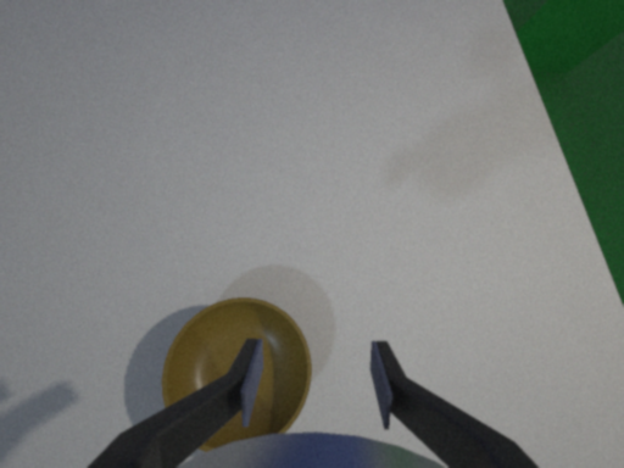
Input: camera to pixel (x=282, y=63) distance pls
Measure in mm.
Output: 340 millimeters
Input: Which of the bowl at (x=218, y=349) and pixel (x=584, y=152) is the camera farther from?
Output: pixel (x=584, y=152)
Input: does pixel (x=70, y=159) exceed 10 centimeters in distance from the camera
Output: yes
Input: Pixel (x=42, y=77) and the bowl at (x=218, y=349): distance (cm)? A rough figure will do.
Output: 26 centimeters
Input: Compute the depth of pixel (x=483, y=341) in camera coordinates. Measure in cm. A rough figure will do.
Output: 31 centimeters
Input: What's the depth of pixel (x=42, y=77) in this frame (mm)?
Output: 266 millimeters
